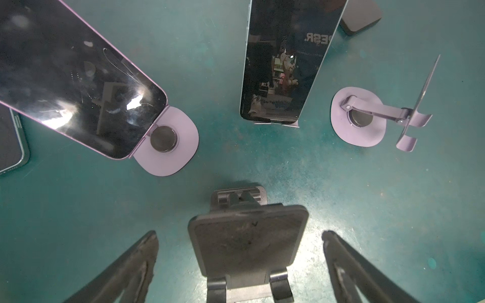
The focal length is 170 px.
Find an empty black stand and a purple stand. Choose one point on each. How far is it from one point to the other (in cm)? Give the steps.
Empty black stand: at (247, 244), depth ≈ 10.5 cm
Purple stand: at (168, 149), depth ≈ 21.8 cm
Gap in the image plane ≈ 10.9 cm
Depth gap = 21.8 − 10.5 = 11.3 cm
Straight-line distance = √(gap in the image plane² + depth gap²) = √(10.9² + 11.3²) = 15.7 cm
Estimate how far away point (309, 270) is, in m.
0.20
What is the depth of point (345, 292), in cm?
7.9
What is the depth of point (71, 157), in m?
0.21
